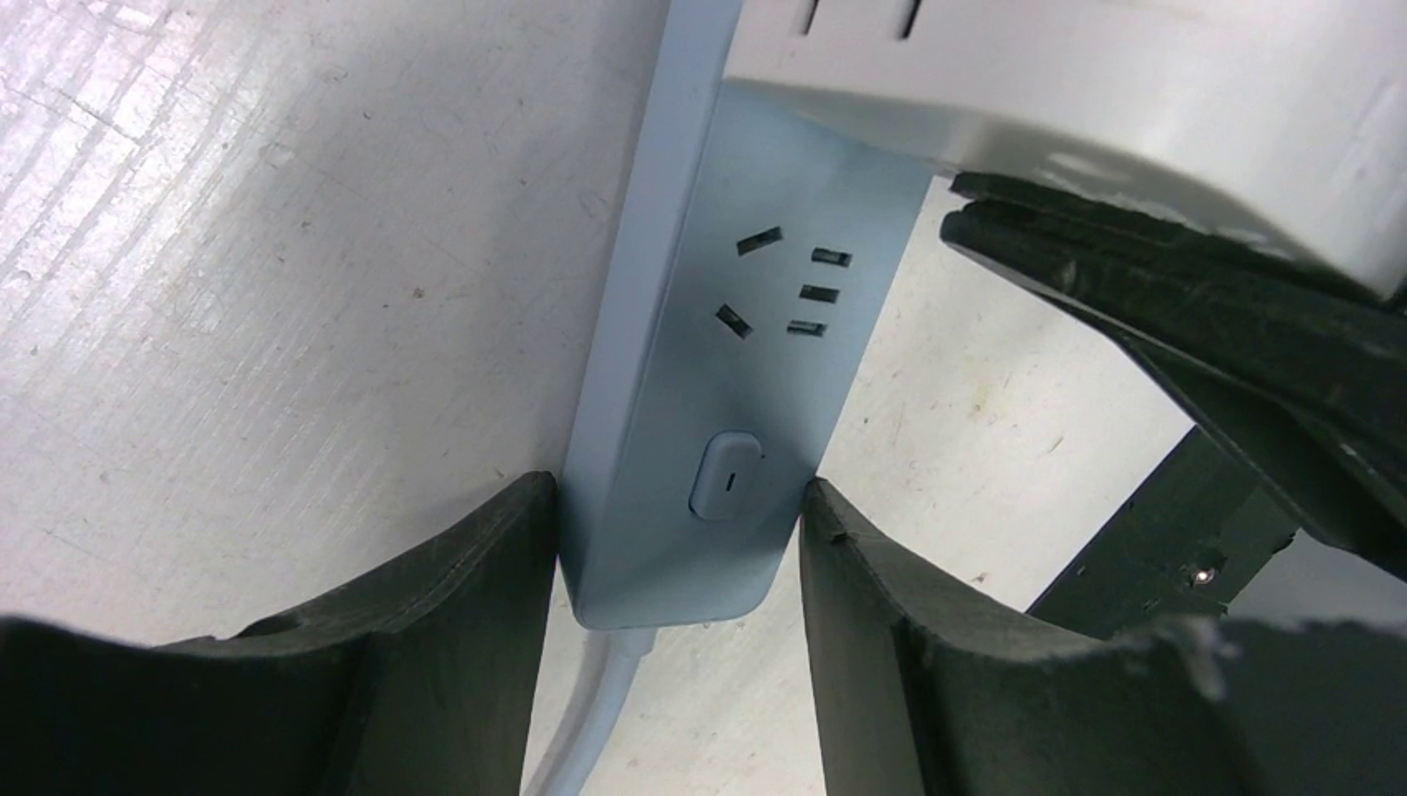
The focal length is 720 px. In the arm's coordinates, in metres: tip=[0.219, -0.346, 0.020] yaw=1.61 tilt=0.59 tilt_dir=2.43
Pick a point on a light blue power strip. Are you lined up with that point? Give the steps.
Light blue power strip: at (730, 415)
Where the gripper would land: (674, 488)
Offset right in the image: about 0.003 m
Offset up in the image: about 0.025 m
Image right, in the arm's axes = (cos(yaw), sin(yaw)) = (cos(1.61), sin(1.61)) = (-0.039, 0.999)
Image up, in the arm's axes = (-sin(yaw), cos(yaw)) = (-0.999, -0.039)
Move = offset right * image right + offset up * image up = 0.003 * (-0.039, 0.999) + 0.025 * (-0.999, -0.039) = (-0.025, 0.002) m
New position = tip + move = (0.219, -0.346) + (-0.025, 0.002) = (0.194, -0.344) m
Length of the move = sqrt((-0.025)^2 + 0.002^2) = 0.025 m
Lined up (within 0.02 m)? 0.025 >= 0.02, so no
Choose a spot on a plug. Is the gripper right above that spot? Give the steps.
Plug: at (1077, 100)
Where the gripper would land: (674, 488)
Offset right in the image: about -0.004 m
Offset up in the image: about 0.079 m
Image right, in the arm's axes = (cos(yaw), sin(yaw)) = (cos(1.61), sin(1.61)) = (-0.039, 0.999)
Image up, in the arm's axes = (-sin(yaw), cos(yaw)) = (-0.999, -0.039)
Move = offset right * image right + offset up * image up = -0.004 * (-0.039, 0.999) + 0.079 * (-0.999, -0.039) = (-0.079, -0.007) m
New position = tip + move = (0.219, -0.346) + (-0.079, -0.007) = (0.140, -0.353) m
Length of the move = sqrt((-0.079)^2 + (-0.007)^2) = 0.079 m
Lined up (within 0.02 m)? 0.079 >= 0.02, so no
